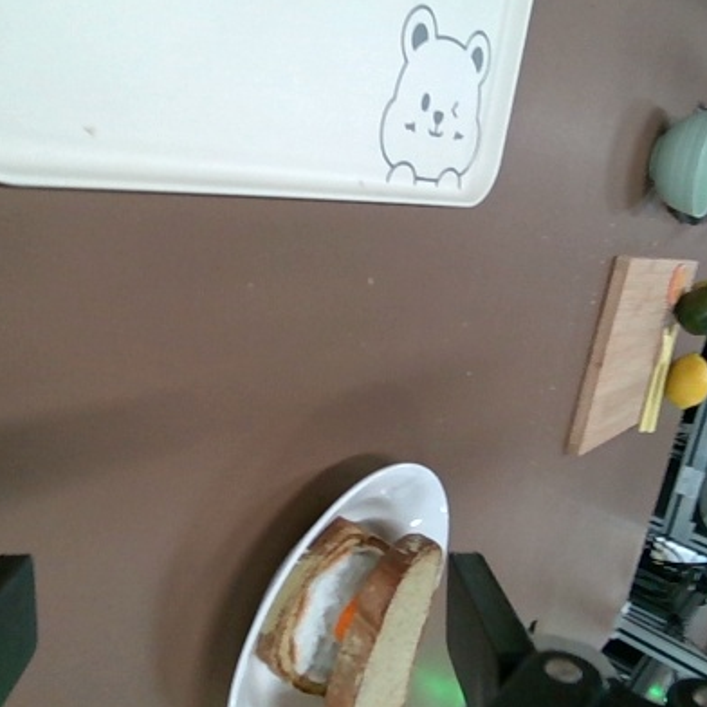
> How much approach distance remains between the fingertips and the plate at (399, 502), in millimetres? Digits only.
309
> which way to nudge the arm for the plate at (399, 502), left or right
right
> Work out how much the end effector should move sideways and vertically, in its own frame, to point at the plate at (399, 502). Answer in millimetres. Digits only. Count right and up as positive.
[87, -102]
